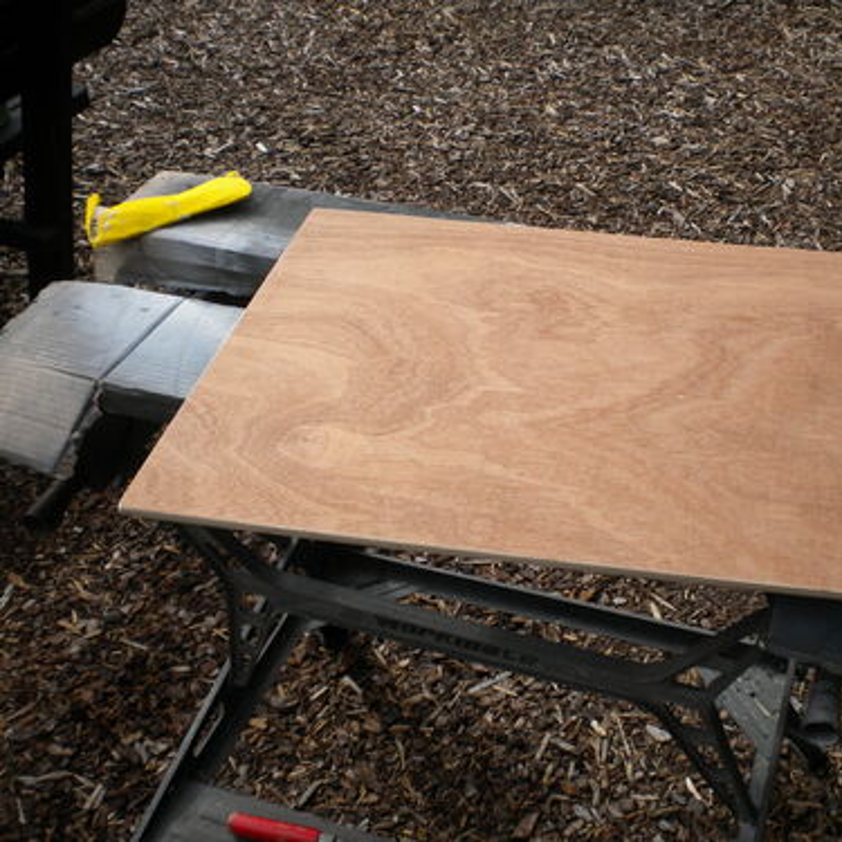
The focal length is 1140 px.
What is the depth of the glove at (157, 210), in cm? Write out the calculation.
Edges: (83, 224), (251, 182)
True size ≈ 22.1 cm
Size in the image = √((251 − 83)² + (224 − 182)²) = 173 px
Distance = focal length × true size ÷ size in the image = 1140 × 22.1 ÷ 173 = 145.6 cm
